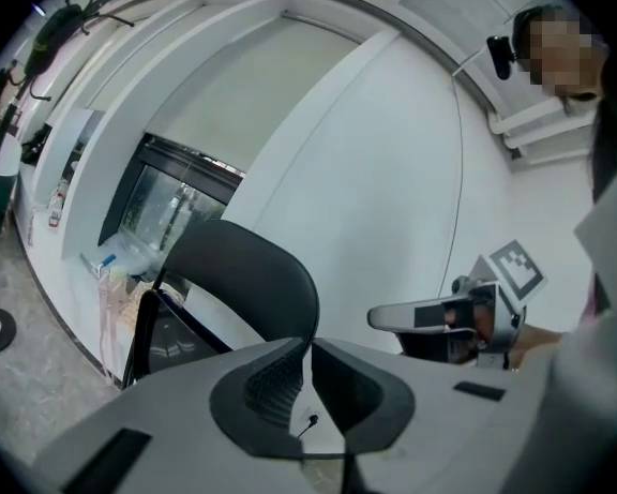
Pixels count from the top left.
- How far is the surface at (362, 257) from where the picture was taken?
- 49.5 cm
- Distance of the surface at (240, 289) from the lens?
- 34.5 cm
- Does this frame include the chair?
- yes
